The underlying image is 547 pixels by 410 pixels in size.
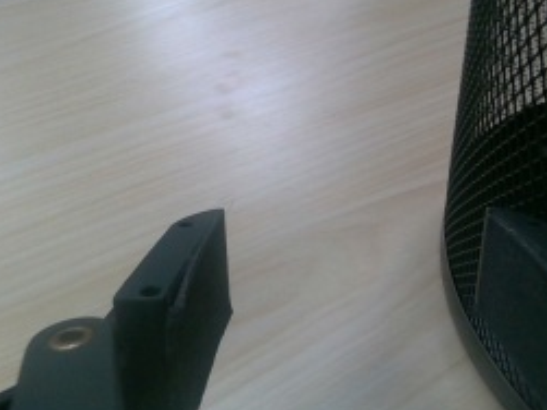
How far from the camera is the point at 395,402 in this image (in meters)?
0.149

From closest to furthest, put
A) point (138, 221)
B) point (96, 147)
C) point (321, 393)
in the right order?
1. point (321, 393)
2. point (138, 221)
3. point (96, 147)

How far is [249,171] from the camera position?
0.744ft

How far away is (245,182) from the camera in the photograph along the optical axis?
22.2cm

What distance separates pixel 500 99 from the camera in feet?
0.389

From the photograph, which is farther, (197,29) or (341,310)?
(197,29)

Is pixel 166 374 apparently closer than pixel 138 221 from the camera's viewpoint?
Yes

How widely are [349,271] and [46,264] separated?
0.405 ft

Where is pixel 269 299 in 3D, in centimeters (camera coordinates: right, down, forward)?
(-0.1, 3.6, 17.9)

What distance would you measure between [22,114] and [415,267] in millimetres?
229

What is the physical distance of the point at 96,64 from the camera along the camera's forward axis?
0.306m

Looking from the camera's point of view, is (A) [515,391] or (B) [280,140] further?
(B) [280,140]

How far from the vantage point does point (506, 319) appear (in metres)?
0.084

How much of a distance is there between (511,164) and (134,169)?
176 millimetres

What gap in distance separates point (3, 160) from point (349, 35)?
213mm

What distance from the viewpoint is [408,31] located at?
30.5 centimetres

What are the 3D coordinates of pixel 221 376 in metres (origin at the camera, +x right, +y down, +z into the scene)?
(-0.017, 0.058, 0.161)

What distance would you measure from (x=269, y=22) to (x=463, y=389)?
0.869 feet

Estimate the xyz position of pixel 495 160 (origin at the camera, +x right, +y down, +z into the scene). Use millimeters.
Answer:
(60, -12, 123)

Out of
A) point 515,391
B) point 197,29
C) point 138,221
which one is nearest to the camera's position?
point 515,391

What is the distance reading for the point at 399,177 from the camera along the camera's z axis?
214 millimetres

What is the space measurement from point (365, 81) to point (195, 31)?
129 millimetres

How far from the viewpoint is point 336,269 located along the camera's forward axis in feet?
0.605
